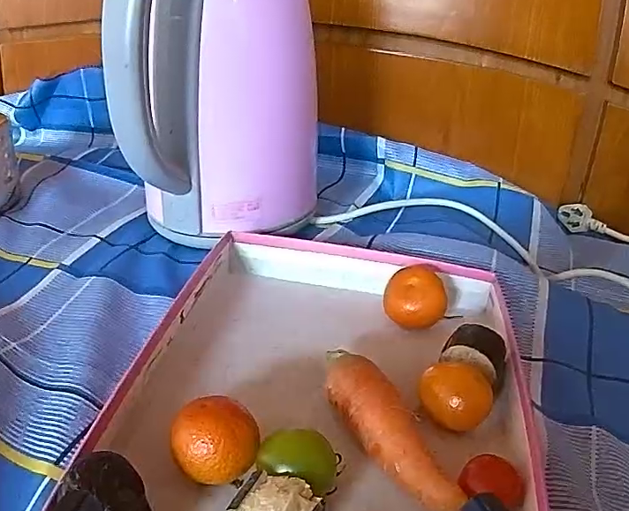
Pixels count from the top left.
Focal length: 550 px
range delta pixel (626, 142) minus pixel (467, 439)	9in.
pixel (135, 26) distance from viewpoint	11in.
distance from pixel (198, 300) to pixel (626, 142)	18in.
distance pixel (171, 310) to pixel (473, 435)	7in.
pixel (395, 236) distance to camera	17in.
pixel (171, 310) range from camera	11in.
farther from viewpoint pixel (473, 435) vs pixel (198, 300)	Pixel (198, 300).
